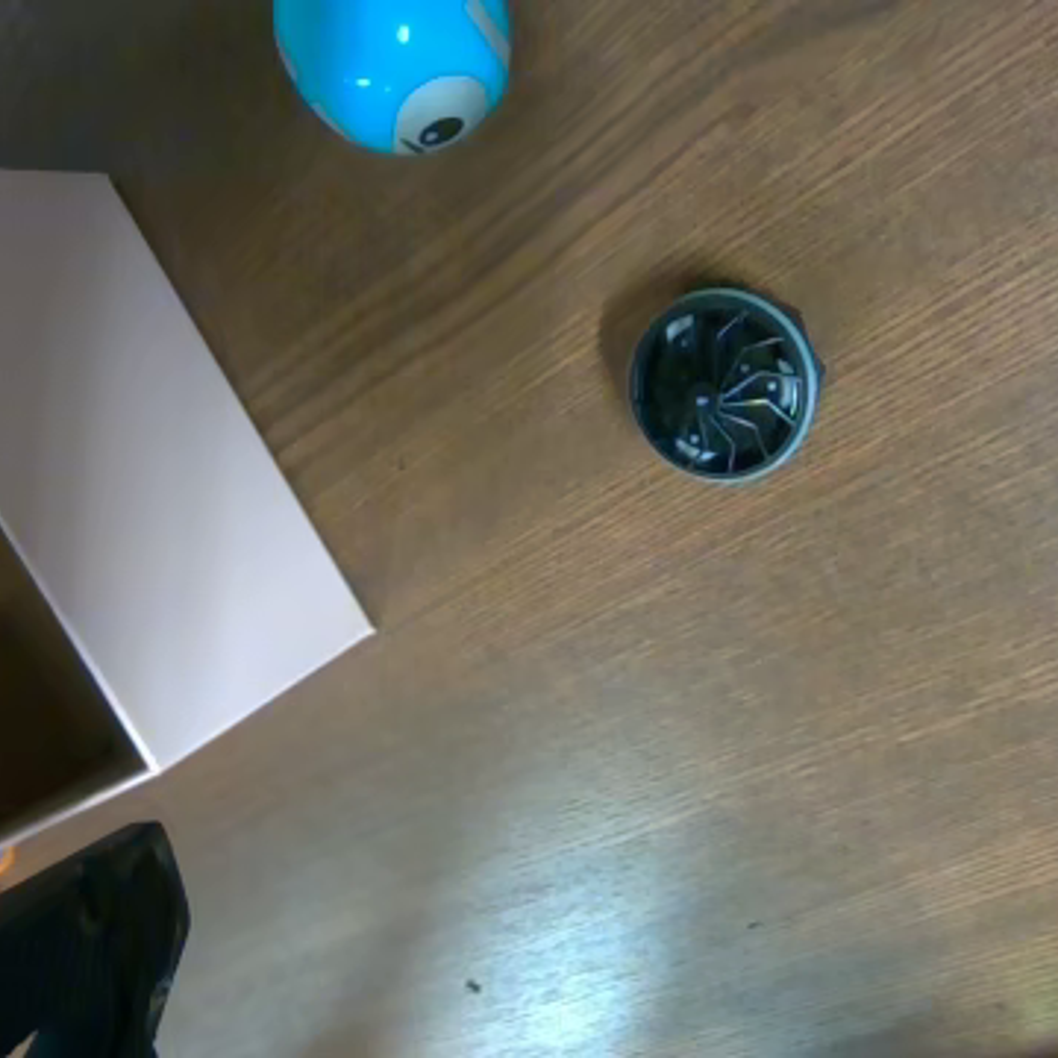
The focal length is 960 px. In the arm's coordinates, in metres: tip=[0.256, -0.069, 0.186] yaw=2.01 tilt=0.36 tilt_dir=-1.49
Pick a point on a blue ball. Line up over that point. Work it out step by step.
Blue ball: at (392, 60)
Going straight down, the gripper lands at: (874, 454)
Error right in the image ≈ -0.116 m
Error up in the image ≈ 0.100 m
Image right, in the arm's axes = (cos(yaw), sin(yaw)) = (cos(2.01), sin(2.01)) = (-0.425, 0.905)
Image up, in the arm's axes = (-sin(yaw), cos(yaw)) = (-0.905, -0.425)
Move = error right × image right + error up × image up = -0.116 × (-0.425, 0.905) + 0.100 × (-0.905, -0.425) = (-0.041, -0.147) m
New position = tip + move = (0.256, -0.069) + (-0.041, -0.147) = (0.215, -0.216) m
Length of the move = √((-0.041)² + (-0.147)²) = 0.153 m
Already lined up (within 0.02 m)? 0.153 ≥ 0.02, so no
